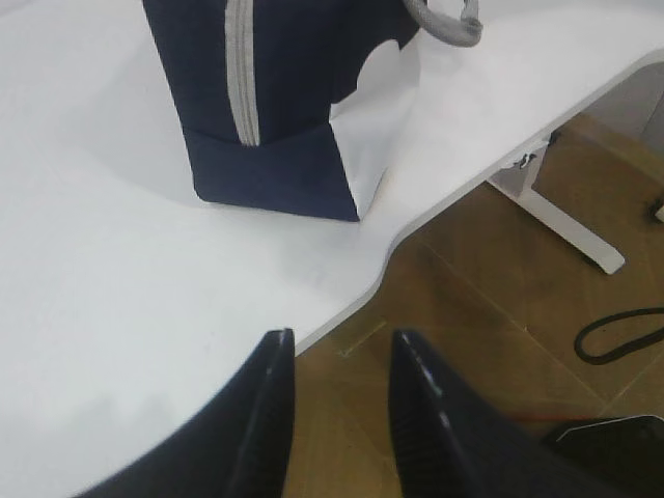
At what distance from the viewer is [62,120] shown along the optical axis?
0.512 m

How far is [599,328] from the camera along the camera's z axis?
1093 millimetres

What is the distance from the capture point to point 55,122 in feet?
1.679

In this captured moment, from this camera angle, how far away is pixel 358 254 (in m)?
0.386

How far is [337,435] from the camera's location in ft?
3.352

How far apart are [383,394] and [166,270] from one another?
0.767m

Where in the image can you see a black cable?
(603, 359)

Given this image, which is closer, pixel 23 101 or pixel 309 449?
pixel 23 101

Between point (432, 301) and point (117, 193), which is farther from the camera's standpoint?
point (432, 301)

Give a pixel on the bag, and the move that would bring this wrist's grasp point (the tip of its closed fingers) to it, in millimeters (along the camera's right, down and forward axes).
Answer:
(281,115), offset (-33, -106, 191)

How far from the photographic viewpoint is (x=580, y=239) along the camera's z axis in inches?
46.78

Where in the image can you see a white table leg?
[560, 213]

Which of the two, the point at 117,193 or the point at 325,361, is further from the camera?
the point at 325,361

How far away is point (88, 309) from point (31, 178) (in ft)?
0.539

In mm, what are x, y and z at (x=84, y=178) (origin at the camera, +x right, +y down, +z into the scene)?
(-223, -48, 463)

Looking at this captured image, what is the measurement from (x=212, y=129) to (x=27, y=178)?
0.815 ft

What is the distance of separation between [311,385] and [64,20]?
31.14 inches

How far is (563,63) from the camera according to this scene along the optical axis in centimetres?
48.8

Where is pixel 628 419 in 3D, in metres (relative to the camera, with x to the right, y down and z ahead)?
(0.500, 0.317, 0.869)

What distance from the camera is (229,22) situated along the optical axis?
26.8cm
